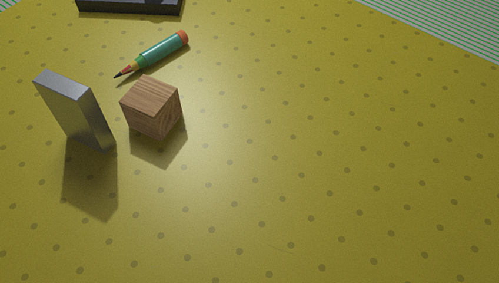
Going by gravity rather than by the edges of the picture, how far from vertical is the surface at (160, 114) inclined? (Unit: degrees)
1
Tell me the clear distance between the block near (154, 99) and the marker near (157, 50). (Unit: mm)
38
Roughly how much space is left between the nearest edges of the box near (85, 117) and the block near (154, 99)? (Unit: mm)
20
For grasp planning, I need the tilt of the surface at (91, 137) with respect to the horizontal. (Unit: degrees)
90
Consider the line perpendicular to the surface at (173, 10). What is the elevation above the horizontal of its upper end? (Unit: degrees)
0
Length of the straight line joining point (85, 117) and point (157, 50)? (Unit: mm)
130
